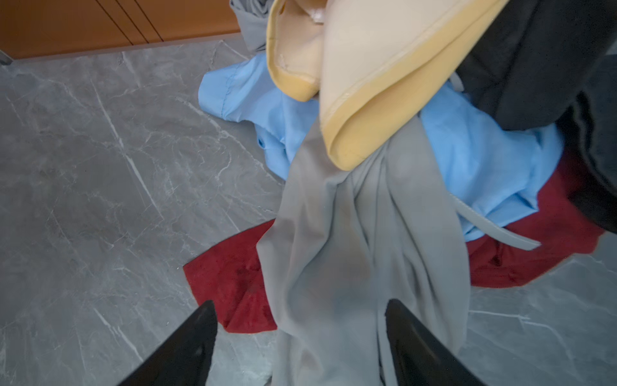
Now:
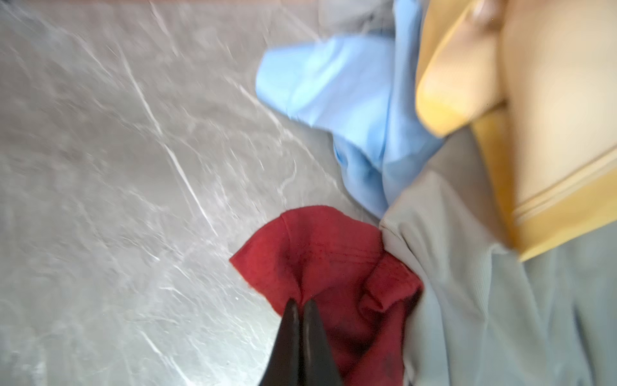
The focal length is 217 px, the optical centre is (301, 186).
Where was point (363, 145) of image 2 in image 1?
[267, 125]
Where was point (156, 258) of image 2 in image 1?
[111, 245]
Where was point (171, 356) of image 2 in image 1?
[118, 326]
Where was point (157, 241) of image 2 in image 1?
[114, 231]
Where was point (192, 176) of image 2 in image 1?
[146, 175]
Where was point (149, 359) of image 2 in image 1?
[99, 331]
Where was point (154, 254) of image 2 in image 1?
[110, 242]
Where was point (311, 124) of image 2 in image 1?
[238, 119]
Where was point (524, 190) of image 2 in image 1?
[322, 114]
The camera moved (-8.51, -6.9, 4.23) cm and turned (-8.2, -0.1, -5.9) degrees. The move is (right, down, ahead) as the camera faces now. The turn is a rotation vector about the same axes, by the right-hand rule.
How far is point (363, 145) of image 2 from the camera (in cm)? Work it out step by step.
In image 1: (267, 125)
Lens distortion: small
Corrected for the turn = (267, 125) rotated by (8.2, 0.1, 5.9) degrees = (274, 86)
Shift in x = 274 - 363 = -89 px
Pixels from centre = 274 - 301 = -27 px
Depth = (focal length * move right - pixels from centre * move ahead) / shift = (217 * (-8.51) - (-27) * 4.23) / (-89) = (-1846.67 - (-114.21)) / (-89) = -1732.46 / (-89) = 19.5 cm
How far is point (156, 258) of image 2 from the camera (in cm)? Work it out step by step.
In image 1: (111, 245)
Lens distortion: small
Corrected for the turn = (111, 245) rotated by (8.2, 0.1, 5.9) degrees = (112, 194)
Shift in y = 194 - 258 = -64 px
Pixels from centre = 194 - 186 = 8 px
Depth = (focal length * move down - pixels from centre * move ahead) / shift = (217 * (-6.9) - 8 * 4.23) / (-64) = (-1497.3 - 33.84) / (-64) = -1531.14 / (-64) = 23.9 cm
